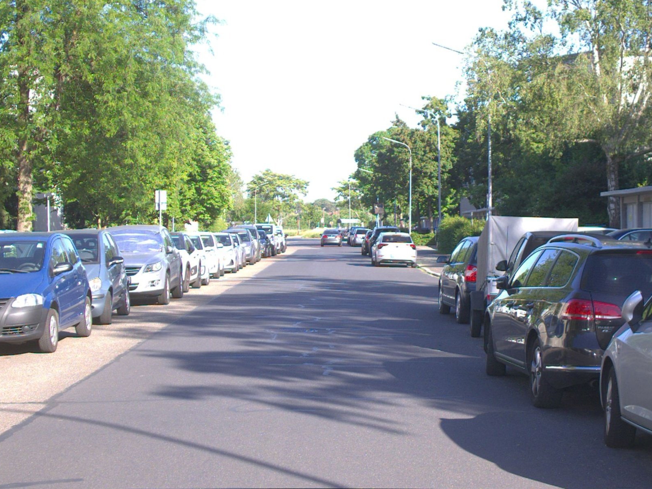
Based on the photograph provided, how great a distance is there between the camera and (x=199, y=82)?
57488 mm

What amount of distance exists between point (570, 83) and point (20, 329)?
39037mm

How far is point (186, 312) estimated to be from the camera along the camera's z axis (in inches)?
989

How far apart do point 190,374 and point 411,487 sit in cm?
663

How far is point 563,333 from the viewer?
11.6m

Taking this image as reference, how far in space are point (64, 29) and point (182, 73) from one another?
6081mm

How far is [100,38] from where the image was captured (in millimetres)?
52166

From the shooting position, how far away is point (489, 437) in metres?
10.3

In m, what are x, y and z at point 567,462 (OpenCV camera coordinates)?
(1.61, 1.45, 9.35)

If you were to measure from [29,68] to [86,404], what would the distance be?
41.6 metres

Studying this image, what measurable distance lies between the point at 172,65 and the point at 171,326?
31.6 meters

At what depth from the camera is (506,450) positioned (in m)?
9.71

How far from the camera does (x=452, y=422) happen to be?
438 inches

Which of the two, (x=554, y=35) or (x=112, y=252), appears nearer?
(x=112, y=252)

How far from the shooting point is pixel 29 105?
54.8 metres

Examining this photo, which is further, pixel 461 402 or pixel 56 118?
pixel 56 118

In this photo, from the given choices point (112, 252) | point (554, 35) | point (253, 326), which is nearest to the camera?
point (253, 326)

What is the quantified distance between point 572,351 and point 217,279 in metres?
27.5

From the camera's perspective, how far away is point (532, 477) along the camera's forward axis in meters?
8.67

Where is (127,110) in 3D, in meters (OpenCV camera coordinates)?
(-7.87, -5.27, 55.28)

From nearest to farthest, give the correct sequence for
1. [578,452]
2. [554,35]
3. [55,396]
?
1. [578,452]
2. [55,396]
3. [554,35]

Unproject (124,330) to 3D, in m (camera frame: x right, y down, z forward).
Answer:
(-3.07, 1.31, 21.25)

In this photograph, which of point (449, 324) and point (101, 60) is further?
point (101, 60)
